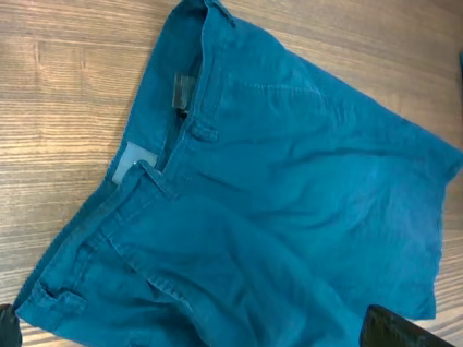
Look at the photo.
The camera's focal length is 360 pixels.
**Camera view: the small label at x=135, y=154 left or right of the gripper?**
Easy: left.

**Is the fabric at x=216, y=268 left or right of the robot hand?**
From what I can see, right.

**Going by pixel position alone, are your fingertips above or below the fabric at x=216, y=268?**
In the image, the fingertips are below the fabric at x=216, y=268.

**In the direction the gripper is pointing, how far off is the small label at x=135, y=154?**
Looks like 23.0 cm.

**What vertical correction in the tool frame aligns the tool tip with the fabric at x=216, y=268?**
Go 13.7 cm down.

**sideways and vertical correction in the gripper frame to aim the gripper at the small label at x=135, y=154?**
You'd move 5.1 cm left and 3.3 cm down.

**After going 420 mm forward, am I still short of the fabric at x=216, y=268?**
No.

